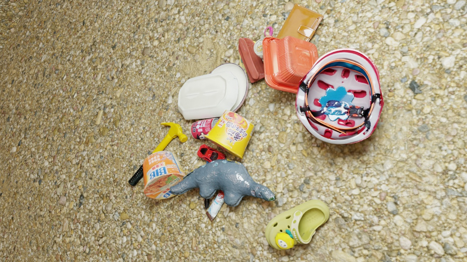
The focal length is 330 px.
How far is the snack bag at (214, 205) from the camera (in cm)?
106.7
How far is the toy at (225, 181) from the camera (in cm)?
102.7
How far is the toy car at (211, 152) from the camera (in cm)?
111.4
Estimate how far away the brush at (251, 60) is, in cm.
107.5
